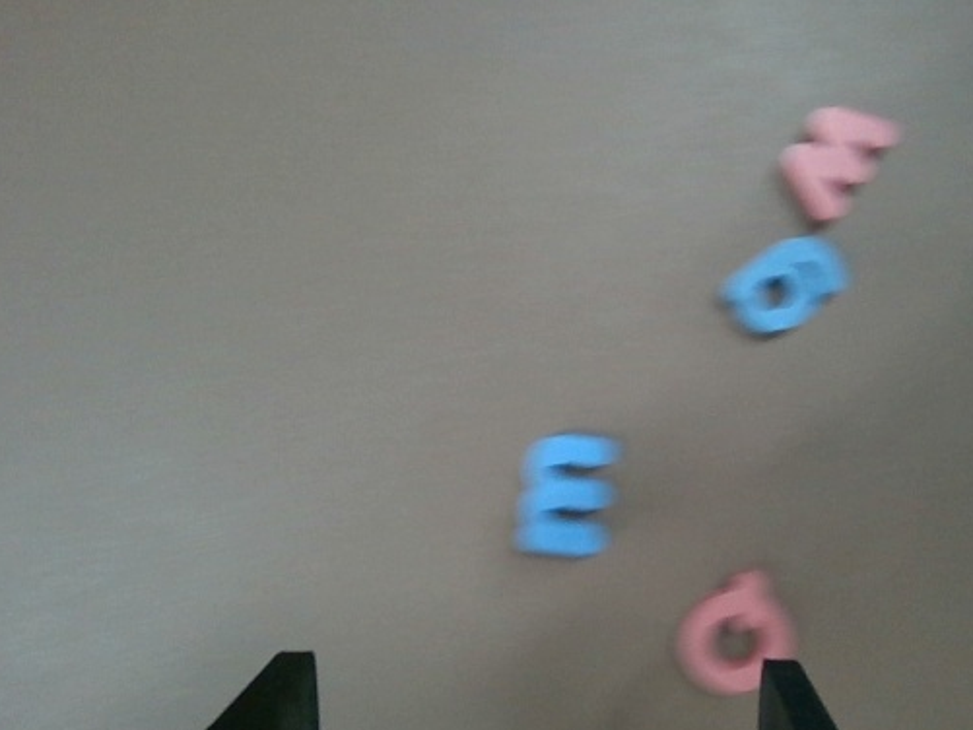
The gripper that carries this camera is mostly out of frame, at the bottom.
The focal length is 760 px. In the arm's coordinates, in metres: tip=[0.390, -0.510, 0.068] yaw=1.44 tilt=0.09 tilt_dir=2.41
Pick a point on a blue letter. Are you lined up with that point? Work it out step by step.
Blue letter: at (570, 496)
Spot straight below the gripper: (542, 602)
Error right in the picture ≈ 0.009 m
Error up in the picture ≈ 0.034 m
Picture right, in the arm's axes = (cos(yaw), sin(yaw)) = (cos(1.44), sin(1.44)) = (0.130, 0.991)
Picture up, in the arm's axes = (-sin(yaw), cos(yaw)) = (-0.991, 0.130)
Move = error right · picture right + error up · picture up = 0.009 · (0.130, 0.991) + 0.034 · (-0.991, 0.130) = (-0.033, 0.013) m
Goal = tip + move = (0.390, -0.510) + (-0.033, 0.013) = (0.357, -0.497) m
Distance to move = √((-0.033)² + 0.013²) = 0.035 m
Lined up (within 0.02 m)? 0.035 ≥ 0.02, so no
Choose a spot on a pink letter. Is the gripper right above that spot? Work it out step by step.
Pink letter: at (733, 630)
Spot straight below the gripper: (542, 602)
Error right in the picture ≈ 0.061 m
Error up in the picture ≈ -0.011 m
Picture right, in the arm's axes = (cos(yaw), sin(yaw)) = (cos(1.44), sin(1.44)) = (0.130, 0.991)
Picture up, in the arm's axes = (-sin(yaw), cos(yaw)) = (-0.991, 0.130)
Move = error right · picture right + error up · picture up = 0.061 · (0.130, 0.991) + (-0.011) · (-0.991, 0.130) = (0.019, 0.059) m
Goal = tip + move = (0.390, -0.510) + (0.019, 0.059) = (0.409, -0.451) m
Distance to move = √(0.019² + 0.059²) = 0.062 m
Lined up (within 0.02 m)? 0.062 ≥ 0.02, so no
